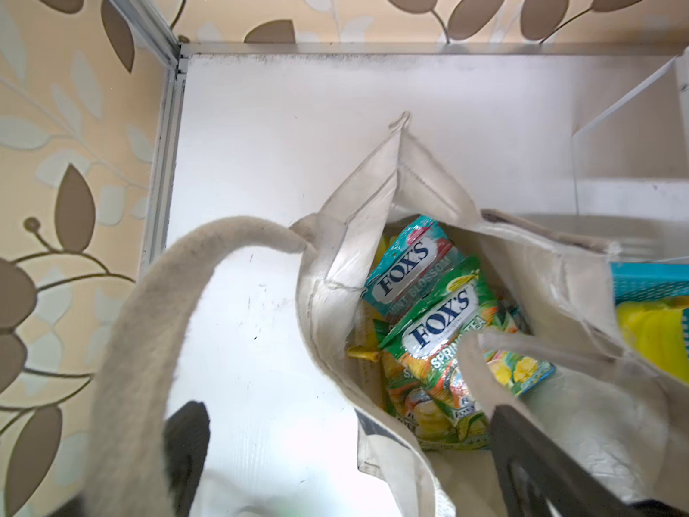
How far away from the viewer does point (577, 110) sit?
46.1 cm
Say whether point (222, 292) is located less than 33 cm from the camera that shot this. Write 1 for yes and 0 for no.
0
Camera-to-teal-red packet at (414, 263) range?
34.9 cm
